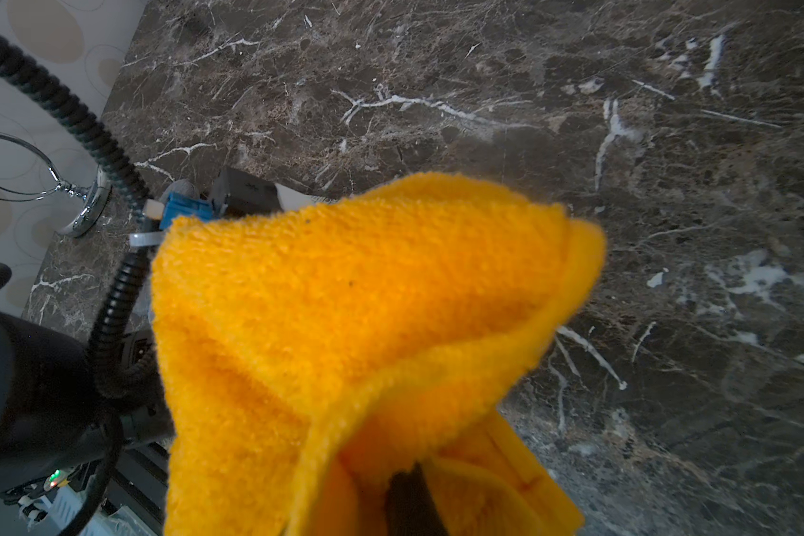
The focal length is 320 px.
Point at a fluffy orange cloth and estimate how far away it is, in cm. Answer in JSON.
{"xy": [351, 325], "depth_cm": 6.3}
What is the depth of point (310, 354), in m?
0.07
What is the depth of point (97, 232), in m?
0.52
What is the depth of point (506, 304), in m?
0.06
